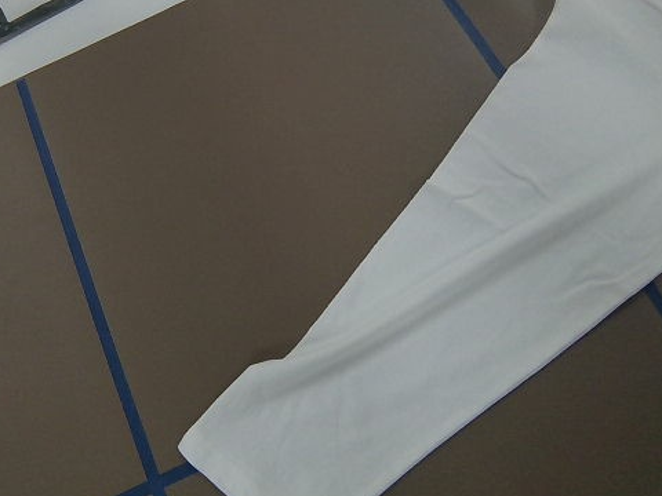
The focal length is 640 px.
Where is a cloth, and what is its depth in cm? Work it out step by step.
Location: (575, 186)
Opposite edges: (444, 161), (620, 303)
Size in pixels = sqrt((620 - 444)**2 + (303 - 161)**2) = 226 px
Real size ~ 17.2 cm
Distance = focal length * real size / size in pixels = 640 * 17.2 / 226 = 48.7 cm
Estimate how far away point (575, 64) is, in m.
0.554
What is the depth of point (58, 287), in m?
0.552
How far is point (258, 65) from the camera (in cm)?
59.9
